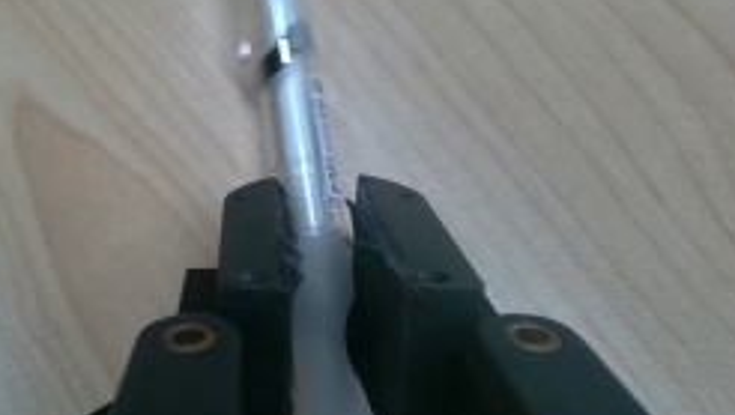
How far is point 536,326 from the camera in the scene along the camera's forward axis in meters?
0.07

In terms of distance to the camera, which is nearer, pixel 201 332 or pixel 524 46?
pixel 201 332

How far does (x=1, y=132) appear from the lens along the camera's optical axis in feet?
0.38

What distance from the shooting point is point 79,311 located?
0.11 m

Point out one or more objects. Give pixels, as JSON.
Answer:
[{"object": "clear plastic pen", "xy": [288, 91]}]

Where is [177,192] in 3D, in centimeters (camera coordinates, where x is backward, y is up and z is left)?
(-11.6, 0.3, 3.5)

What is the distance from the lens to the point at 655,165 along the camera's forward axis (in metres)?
0.13

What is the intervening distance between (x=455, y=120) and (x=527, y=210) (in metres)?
0.02

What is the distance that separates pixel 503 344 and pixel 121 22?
101 millimetres

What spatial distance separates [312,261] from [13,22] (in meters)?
0.09

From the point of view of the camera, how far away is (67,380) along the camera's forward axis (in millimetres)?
102

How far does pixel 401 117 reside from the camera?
12.6 centimetres

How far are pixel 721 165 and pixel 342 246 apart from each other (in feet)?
0.26

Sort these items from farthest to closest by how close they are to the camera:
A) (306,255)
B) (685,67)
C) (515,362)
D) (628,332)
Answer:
1. (685,67)
2. (628,332)
3. (306,255)
4. (515,362)

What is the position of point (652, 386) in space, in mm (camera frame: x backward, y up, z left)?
(-113, -29, -45)

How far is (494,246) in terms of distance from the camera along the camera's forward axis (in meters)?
0.12

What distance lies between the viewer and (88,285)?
0.11m

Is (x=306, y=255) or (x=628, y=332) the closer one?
(x=306, y=255)
